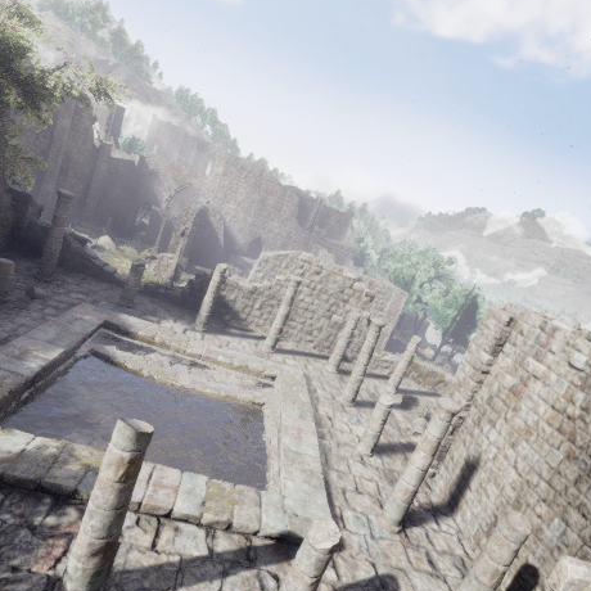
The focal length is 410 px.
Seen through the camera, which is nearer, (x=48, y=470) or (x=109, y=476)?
(x=109, y=476)

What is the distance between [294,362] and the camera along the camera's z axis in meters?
20.2

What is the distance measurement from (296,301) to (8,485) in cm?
1592

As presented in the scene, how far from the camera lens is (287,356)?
20.7 m

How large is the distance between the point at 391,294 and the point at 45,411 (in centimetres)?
2912

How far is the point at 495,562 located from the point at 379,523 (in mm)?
4311

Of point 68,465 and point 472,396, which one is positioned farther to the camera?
point 472,396

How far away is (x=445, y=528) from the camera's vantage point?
11.8 metres

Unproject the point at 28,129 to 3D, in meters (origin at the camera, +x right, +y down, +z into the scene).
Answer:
(-22.34, -13.91, 37.85)

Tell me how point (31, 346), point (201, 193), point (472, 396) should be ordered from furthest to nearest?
1. point (201, 193)
2. point (472, 396)
3. point (31, 346)

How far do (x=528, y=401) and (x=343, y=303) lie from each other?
1263 centimetres

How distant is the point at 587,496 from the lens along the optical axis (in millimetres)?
8691

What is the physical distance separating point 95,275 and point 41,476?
1500 cm

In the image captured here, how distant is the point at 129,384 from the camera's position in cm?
1371

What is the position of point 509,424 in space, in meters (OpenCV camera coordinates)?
(6.49, 3.92, 11.70)

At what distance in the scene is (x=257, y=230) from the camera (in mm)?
52734

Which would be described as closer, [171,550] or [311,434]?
[171,550]

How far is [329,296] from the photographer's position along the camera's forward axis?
74.9ft

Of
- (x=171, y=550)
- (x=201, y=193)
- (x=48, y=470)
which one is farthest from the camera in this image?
(x=201, y=193)

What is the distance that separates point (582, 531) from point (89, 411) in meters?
12.7

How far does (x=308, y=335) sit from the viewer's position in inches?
916

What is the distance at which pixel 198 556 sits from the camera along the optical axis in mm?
8038

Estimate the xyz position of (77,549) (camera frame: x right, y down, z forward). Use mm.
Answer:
(-3185, 3765, 6137)
